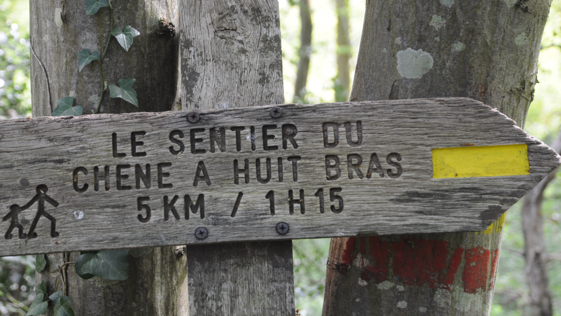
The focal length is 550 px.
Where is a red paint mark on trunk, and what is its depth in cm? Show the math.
Pixel: (476, 269)
Opposite edges: (472, 292), (479, 247)
Size in pixels = sqrt((479 - 472)**2 + (292 - 247)**2) = 46 px
Physical size ~ 5.2 cm
Distance from the camera = focal length * physical size / size in pixels = 550 * 5.2 / 46 = 62.2 cm
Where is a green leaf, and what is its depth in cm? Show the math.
Pixel: (103, 265)
Opposite edges: (74, 267), (127, 264)
Size in pixels = sqrt((127 - 74)**2 + (267 - 264)**2) = 53 px
Physical size ~ 6.0 cm
Distance from the camera = focal length * physical size / size in pixels = 550 * 6.0 / 53 = 62.3 cm
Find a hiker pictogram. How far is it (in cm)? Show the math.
Pixel: (39, 214)
Opposite edges: (5, 237), (52, 198)
Size in pixels = sqrt((52 - 5)**2 + (237 - 198)**2) = 61 px
Physical size ~ 6.3 cm
Distance from the camera = focal length * physical size / size in pixels = 550 * 6.3 / 61 = 56.8 cm
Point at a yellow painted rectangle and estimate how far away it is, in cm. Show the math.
Pixel: (480, 161)
Opposite edges: (433, 163), (528, 159)
Size in pixels = sqrt((528 - 433)**2 + (163 - 159)**2) = 95 px
Physical size ~ 9.7 cm
Distance from the camera = focal length * physical size / size in pixels = 550 * 9.7 / 95 = 56.2 cm
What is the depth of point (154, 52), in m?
0.69
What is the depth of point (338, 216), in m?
0.56
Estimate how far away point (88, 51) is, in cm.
66.9
